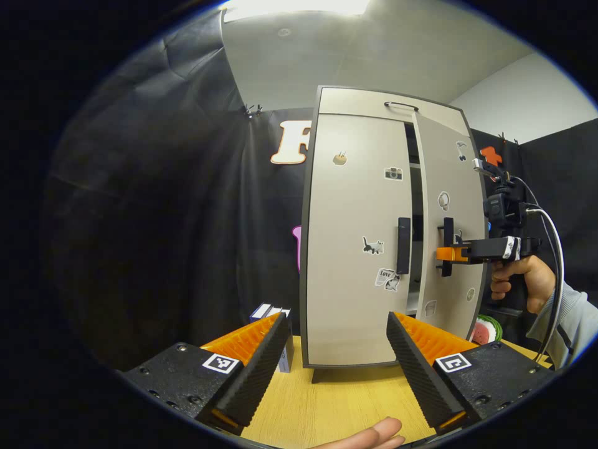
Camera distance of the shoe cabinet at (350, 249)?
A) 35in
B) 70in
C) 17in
C)
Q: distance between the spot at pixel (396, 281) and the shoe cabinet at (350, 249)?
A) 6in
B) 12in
A)
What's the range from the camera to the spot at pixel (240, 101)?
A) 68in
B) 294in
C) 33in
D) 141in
C)
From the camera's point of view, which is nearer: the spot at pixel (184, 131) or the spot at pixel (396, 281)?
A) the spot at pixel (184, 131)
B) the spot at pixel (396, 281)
B)
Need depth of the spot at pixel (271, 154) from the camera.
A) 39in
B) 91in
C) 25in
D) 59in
A)
